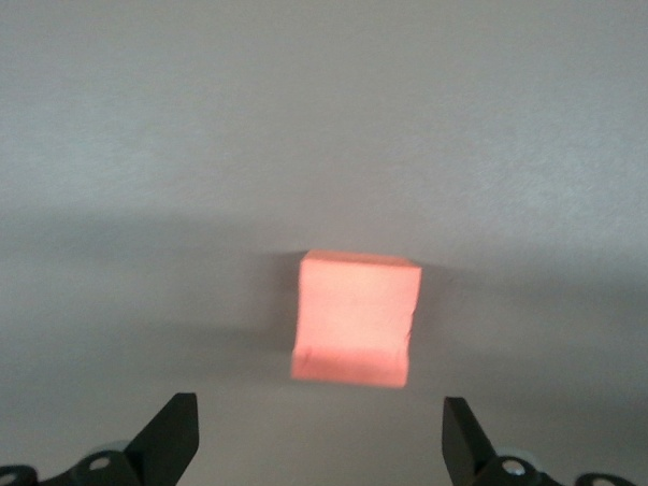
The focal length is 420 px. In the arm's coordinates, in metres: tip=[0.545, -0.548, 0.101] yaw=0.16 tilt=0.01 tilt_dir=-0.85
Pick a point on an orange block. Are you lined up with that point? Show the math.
Orange block: pixel (357, 298)
Spot straight below the gripper: (326, 379)
Gap right in the image ≈ 0.017 m
Gap up in the image ≈ 0.040 m
Image right, in the arm's axes = (cos(yaw), sin(yaw)) = (cos(0.16), sin(0.16)) = (0.987, 0.159)
Image up, in the arm's axes = (-sin(yaw), cos(yaw)) = (-0.159, 0.987)
Move = gap right * image right + gap up * image up = 0.017 * (0.987, 0.159) + 0.040 * (-0.159, 0.987) = (0.010, 0.042) m
Goal = tip + move = (0.545, -0.548) + (0.010, 0.042) = (0.555, -0.506) m
Length of the move = sqrt(0.010^2 + 0.042^2) = 0.043 m
Lined up (within 0.02 m)? 0.043 >= 0.02, so no
